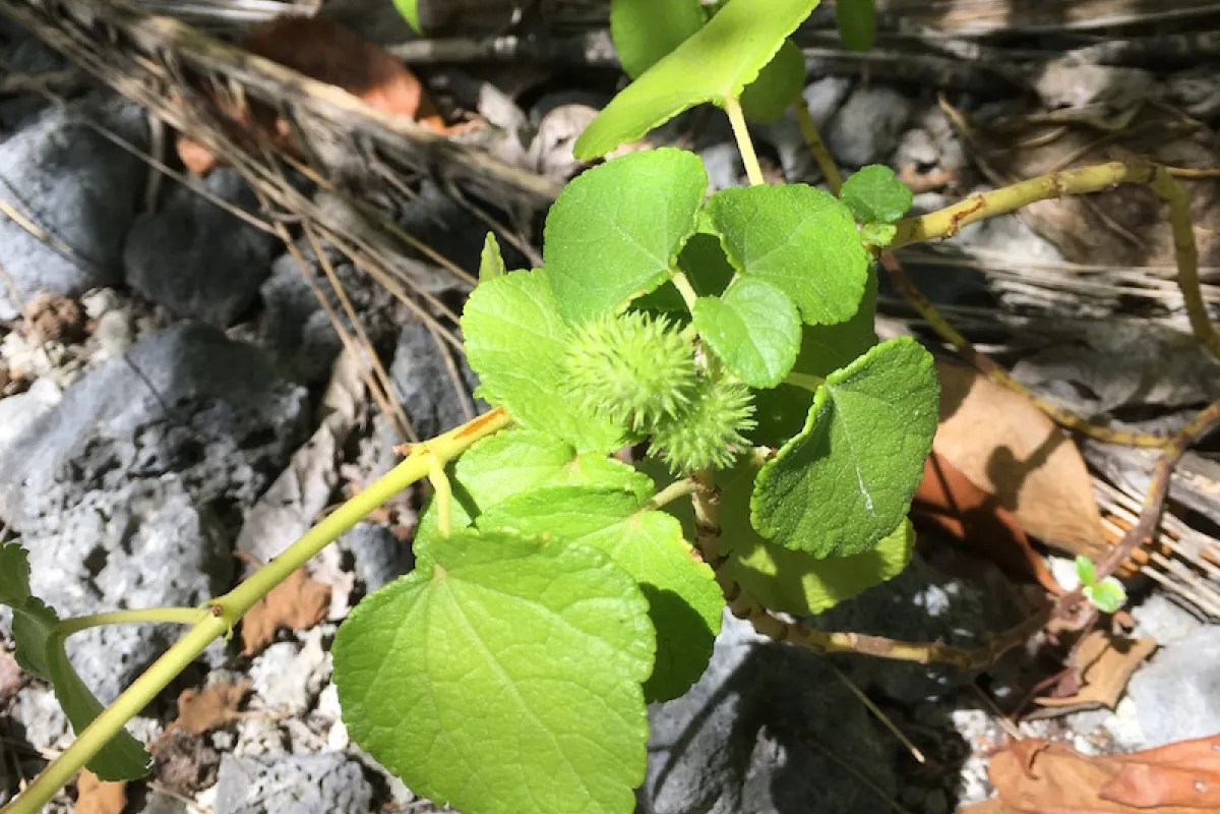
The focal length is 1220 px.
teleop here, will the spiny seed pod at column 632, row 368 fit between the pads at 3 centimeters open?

yes

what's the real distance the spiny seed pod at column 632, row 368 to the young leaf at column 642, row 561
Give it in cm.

2.8 centimeters

